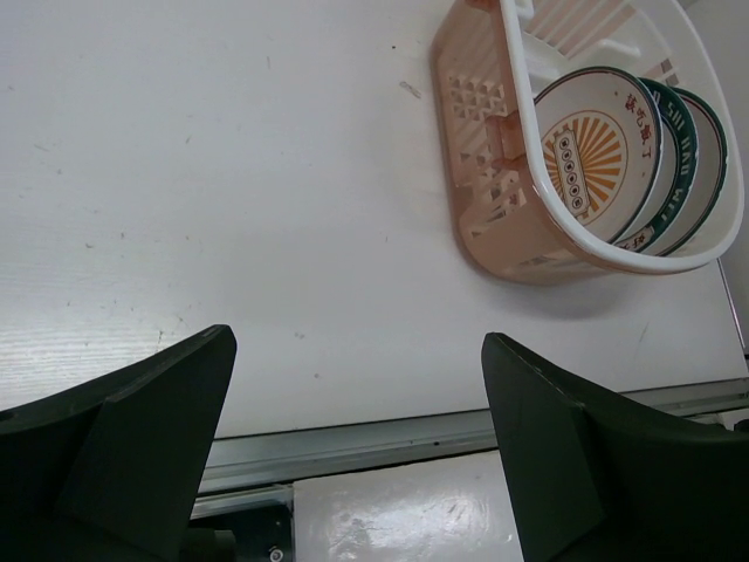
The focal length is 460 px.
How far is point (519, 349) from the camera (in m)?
0.123
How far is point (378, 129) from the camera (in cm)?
52.5
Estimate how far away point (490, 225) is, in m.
0.459
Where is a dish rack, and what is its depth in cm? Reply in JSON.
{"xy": [497, 49], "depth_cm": 42.3}
